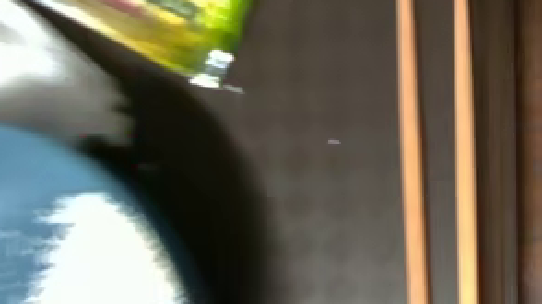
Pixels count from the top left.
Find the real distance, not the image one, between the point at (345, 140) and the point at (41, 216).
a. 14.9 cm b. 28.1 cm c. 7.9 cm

a

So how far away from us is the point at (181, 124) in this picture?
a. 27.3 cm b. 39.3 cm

a

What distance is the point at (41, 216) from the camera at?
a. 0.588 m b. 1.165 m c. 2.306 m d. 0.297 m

d

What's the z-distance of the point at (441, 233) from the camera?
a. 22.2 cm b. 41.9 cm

a

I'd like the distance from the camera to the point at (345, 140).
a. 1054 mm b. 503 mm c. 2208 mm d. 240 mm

d

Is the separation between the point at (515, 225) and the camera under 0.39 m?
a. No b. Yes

b

